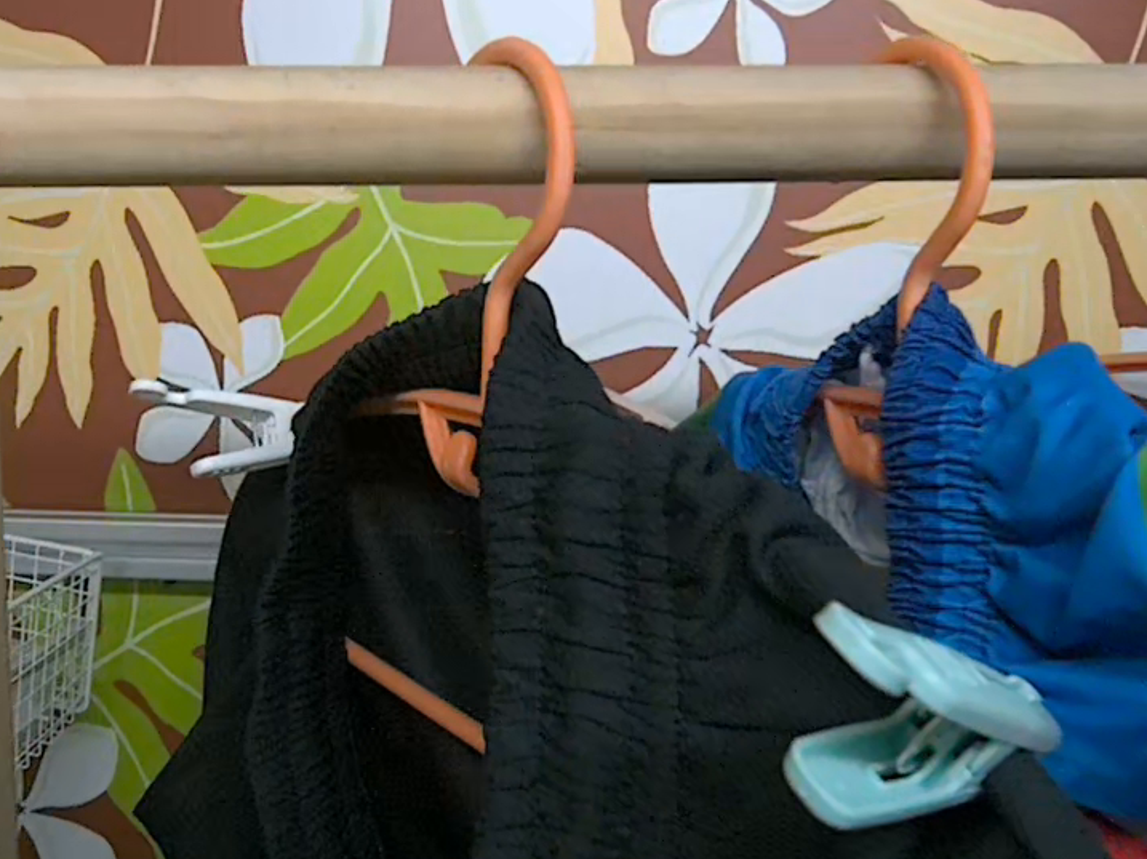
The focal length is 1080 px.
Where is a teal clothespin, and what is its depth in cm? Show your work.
Location: (890, 768)
Opposite edges: (881, 825), (949, 647)
Size in the image = √((949 − 881)² + (825 − 647)²) = 191 px
True size ≈ 3.2 cm
Depth = focal length × true size ÷ size in the image = 1080 × 3.2 ÷ 191 = 18.1 cm
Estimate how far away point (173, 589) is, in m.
0.61
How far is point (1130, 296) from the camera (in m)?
0.55
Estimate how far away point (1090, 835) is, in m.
0.18
